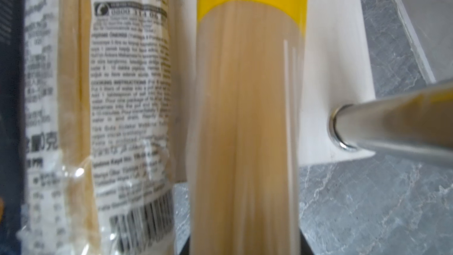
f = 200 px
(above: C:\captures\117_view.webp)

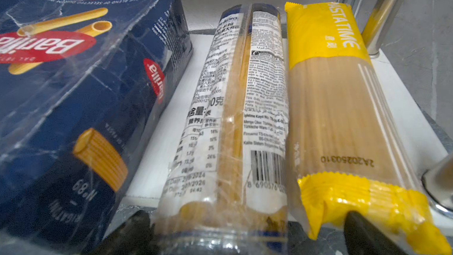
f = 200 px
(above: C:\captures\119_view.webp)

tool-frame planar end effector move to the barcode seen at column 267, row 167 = right by 1 centimeter; up by 1 centimeter
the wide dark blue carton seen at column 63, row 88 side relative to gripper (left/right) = left
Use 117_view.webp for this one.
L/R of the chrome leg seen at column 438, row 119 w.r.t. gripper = right
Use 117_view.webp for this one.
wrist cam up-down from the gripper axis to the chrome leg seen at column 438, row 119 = up by 6 centimeters
